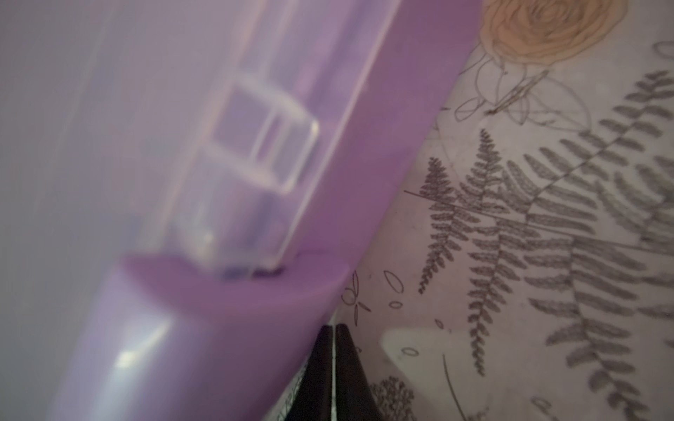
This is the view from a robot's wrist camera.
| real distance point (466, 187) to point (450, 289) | 0.04 m |
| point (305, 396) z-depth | 0.06 m |
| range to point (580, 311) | 0.07 m |
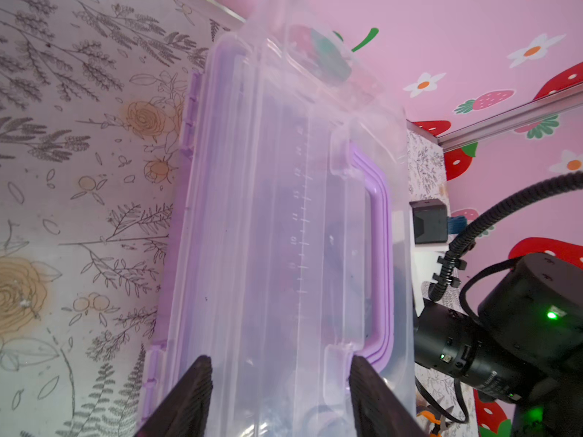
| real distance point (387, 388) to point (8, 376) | 0.20 m |
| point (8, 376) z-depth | 0.13 m |
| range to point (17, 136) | 0.15 m |
